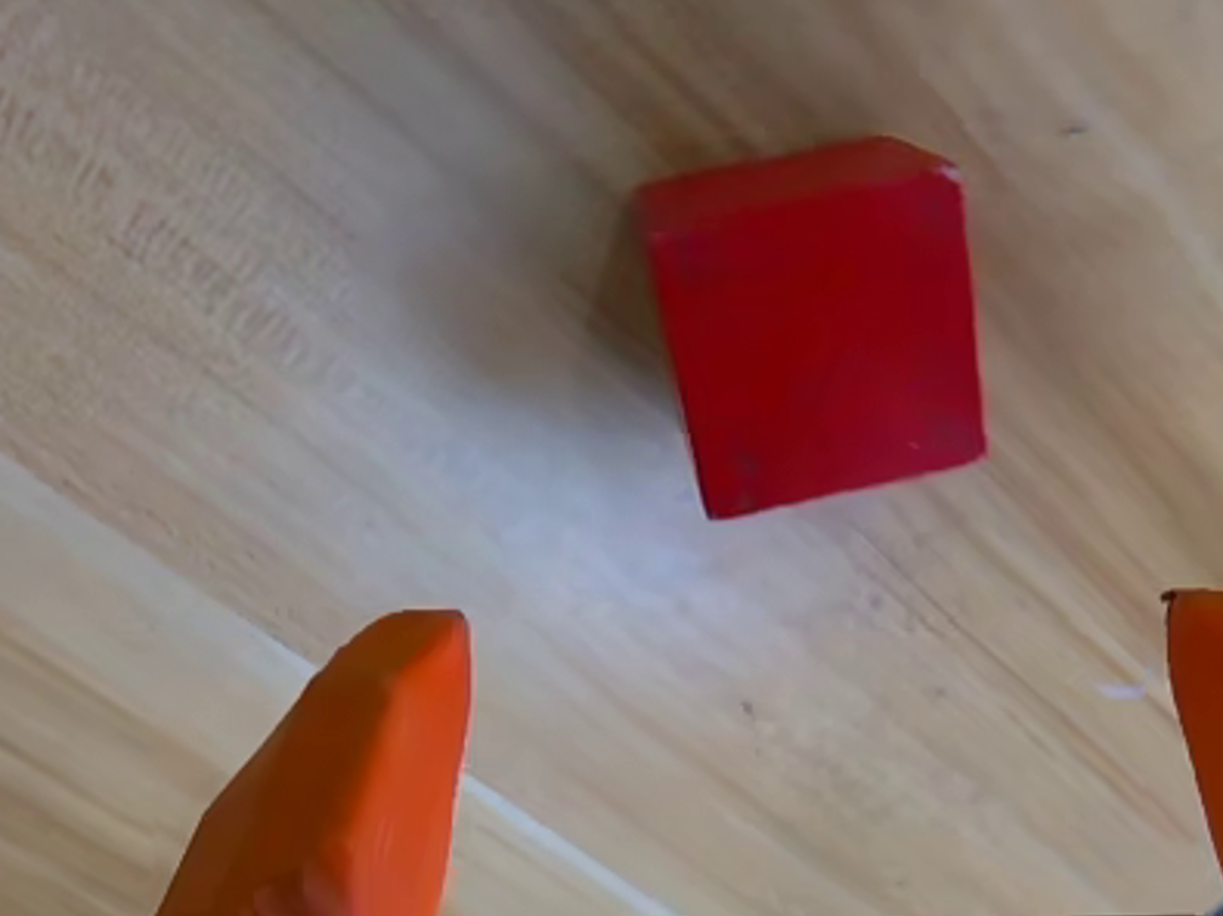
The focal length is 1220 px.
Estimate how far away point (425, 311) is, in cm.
18.9
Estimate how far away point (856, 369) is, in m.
0.160
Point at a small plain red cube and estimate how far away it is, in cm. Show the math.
Pixel: (806, 273)
Edges: (670, 354), (971, 294)
Size in pixels = sqrt((971 - 670)^2 + (354 - 294)^2) = 307 px
Physical size: about 4.0 cm
Distance from the camera = focal length * physical size / size in pixels = 1220 * 4.0 / 307 = 15.9 cm
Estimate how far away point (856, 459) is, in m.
0.165
